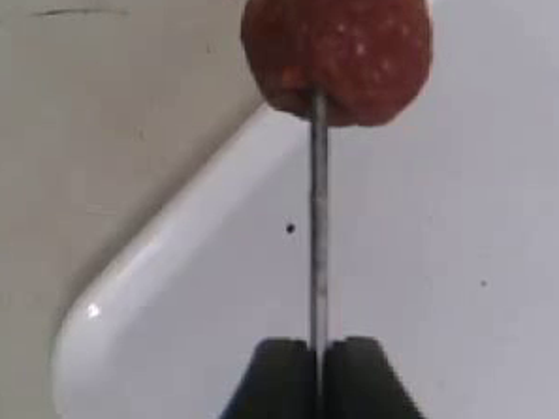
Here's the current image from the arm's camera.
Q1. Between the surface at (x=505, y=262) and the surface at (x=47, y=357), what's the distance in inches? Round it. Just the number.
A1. 7

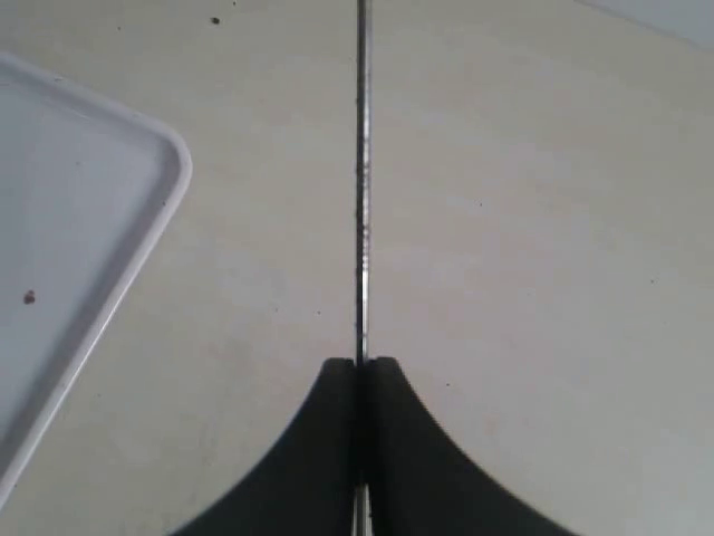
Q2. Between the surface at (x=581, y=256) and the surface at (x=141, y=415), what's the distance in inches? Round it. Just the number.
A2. 10

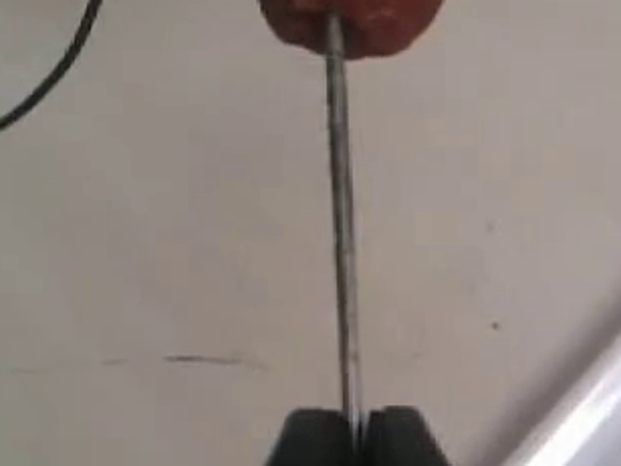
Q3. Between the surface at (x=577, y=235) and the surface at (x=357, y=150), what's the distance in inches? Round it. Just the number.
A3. 5

